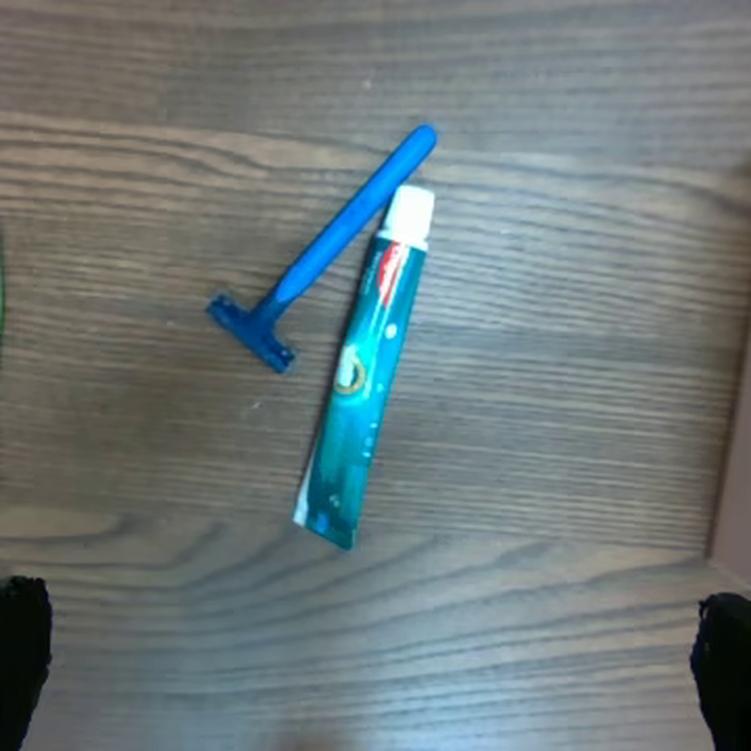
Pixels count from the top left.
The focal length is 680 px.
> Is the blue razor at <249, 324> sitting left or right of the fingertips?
left
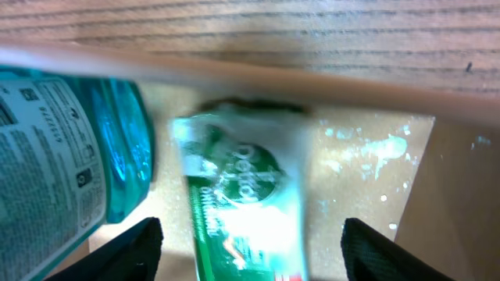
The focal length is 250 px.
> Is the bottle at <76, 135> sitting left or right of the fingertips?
left
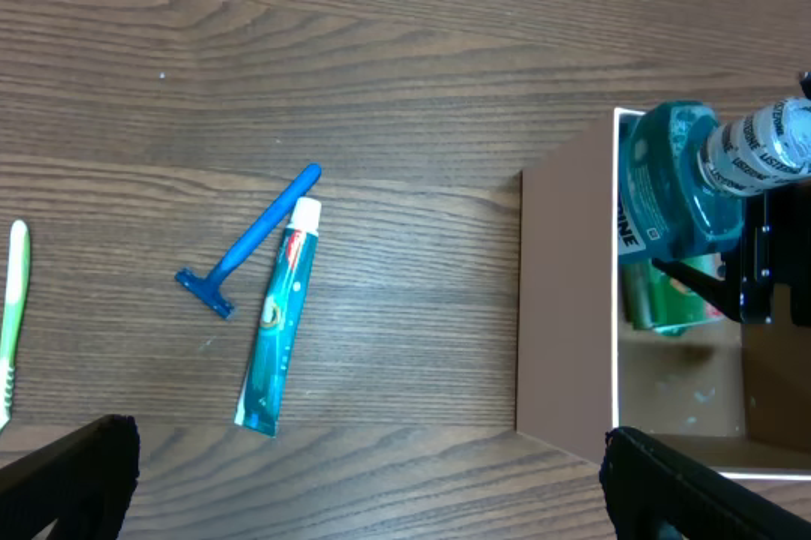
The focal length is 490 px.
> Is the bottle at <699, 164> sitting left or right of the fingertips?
right
